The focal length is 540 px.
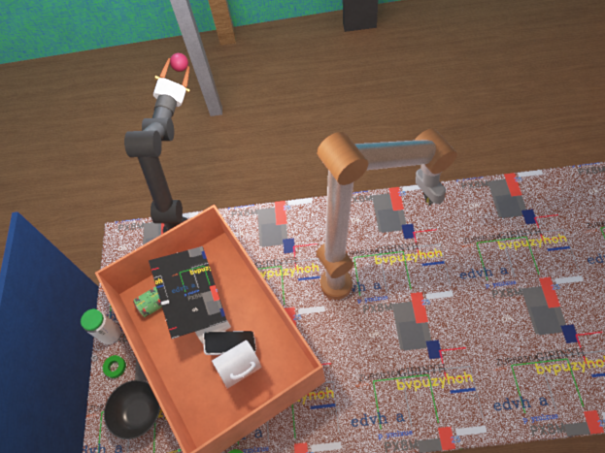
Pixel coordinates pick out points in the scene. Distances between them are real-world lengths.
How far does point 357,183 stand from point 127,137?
153.8cm

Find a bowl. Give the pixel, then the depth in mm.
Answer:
(131, 409), 1542 mm

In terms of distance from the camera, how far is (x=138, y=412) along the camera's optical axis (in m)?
1.54

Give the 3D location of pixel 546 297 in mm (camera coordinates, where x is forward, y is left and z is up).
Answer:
(1607, -728, -212)

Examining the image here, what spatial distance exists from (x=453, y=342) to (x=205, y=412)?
74.0 cm

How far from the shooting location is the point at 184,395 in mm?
1551

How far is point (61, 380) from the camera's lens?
75.51 inches

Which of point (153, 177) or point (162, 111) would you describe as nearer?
point (153, 177)

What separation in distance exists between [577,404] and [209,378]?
1022 mm

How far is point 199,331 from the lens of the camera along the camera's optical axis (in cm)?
154.7

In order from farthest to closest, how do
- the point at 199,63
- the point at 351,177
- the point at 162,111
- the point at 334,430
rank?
the point at 199,63, the point at 162,111, the point at 334,430, the point at 351,177

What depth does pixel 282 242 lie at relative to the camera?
1768 mm

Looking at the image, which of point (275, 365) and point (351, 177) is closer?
point (351, 177)

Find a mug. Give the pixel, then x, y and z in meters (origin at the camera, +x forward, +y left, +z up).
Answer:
(236,364), at (1.443, 0.177, -0.369)

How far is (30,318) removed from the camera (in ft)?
5.79

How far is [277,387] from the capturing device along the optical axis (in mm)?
1540

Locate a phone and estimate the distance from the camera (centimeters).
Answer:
[226,340], 154.2 centimeters

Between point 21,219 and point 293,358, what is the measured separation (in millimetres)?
1014

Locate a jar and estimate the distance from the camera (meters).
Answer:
(100, 326), 1.541 meters

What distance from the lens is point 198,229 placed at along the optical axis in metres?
1.70

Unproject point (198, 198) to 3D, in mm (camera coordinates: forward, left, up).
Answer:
(2845, 548, 149)
